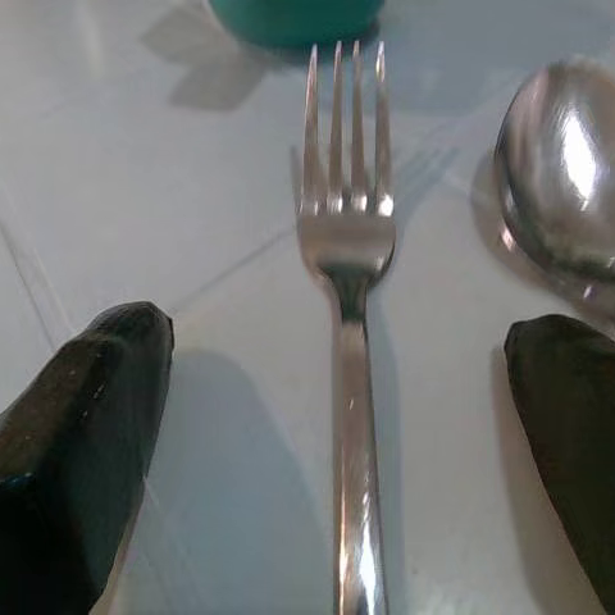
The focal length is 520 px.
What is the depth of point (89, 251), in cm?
13.3
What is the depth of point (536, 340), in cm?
9.0
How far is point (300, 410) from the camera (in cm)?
9.9
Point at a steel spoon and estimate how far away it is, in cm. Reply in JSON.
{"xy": [584, 176], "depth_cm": 11.3}
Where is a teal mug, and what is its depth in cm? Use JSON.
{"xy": [260, 22], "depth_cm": 18.0}
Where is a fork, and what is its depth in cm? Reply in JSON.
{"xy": [346, 227], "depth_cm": 13.0}
